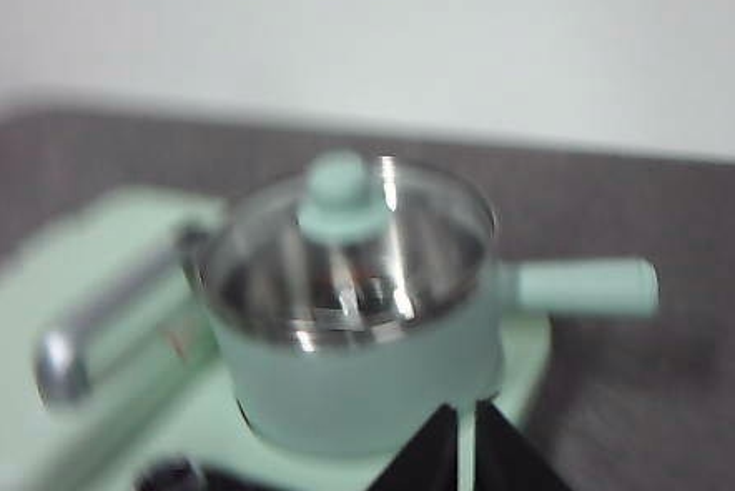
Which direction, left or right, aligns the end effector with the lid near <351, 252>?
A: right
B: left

B

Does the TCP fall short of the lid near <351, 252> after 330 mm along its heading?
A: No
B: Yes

A

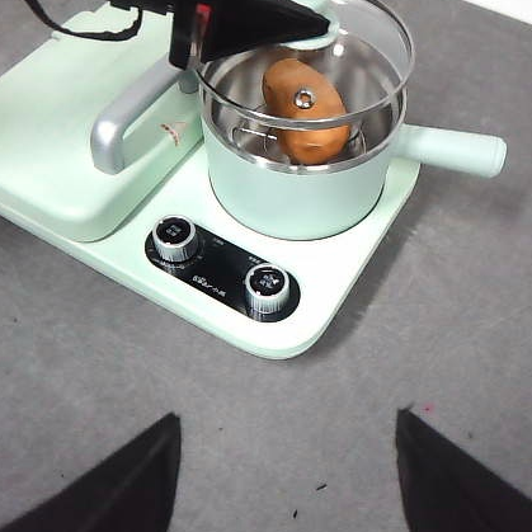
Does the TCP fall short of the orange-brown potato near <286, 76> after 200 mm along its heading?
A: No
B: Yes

B

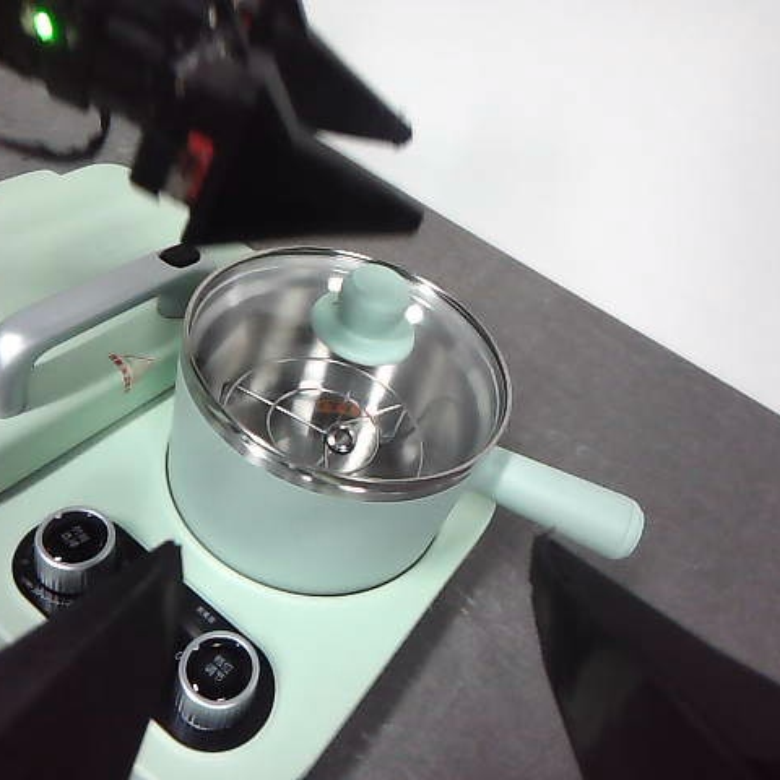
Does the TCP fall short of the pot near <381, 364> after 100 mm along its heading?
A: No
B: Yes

B

